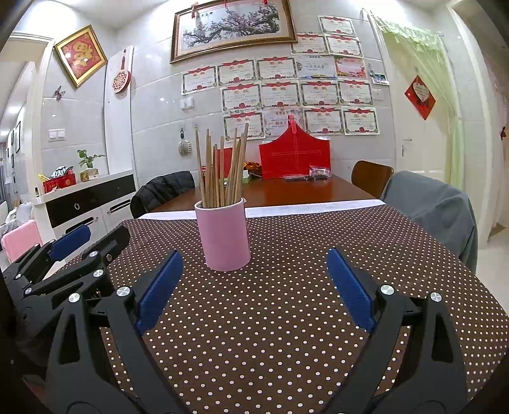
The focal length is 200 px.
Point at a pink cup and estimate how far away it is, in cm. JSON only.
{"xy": [223, 229], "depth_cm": 28.1}
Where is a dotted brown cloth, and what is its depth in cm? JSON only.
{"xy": [266, 337], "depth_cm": 16.8}
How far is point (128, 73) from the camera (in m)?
1.147
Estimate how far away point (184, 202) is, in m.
0.761
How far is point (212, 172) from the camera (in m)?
0.345
